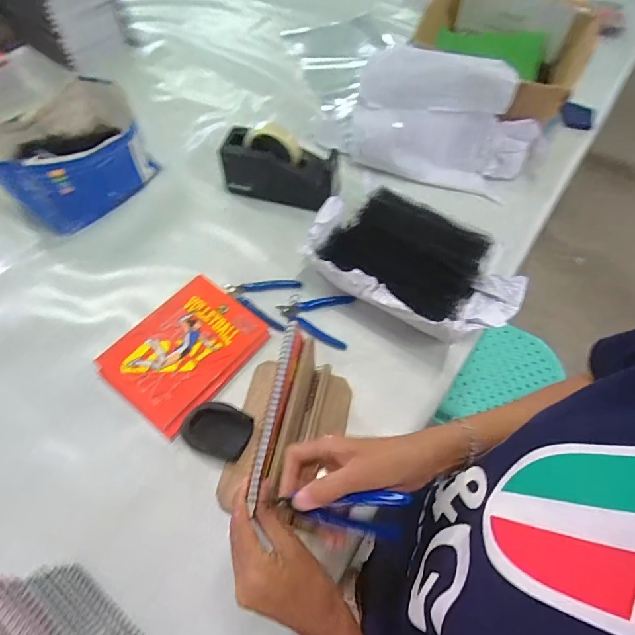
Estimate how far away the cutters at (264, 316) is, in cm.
65.5
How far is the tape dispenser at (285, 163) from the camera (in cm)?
72.5
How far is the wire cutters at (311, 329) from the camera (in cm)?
63.2
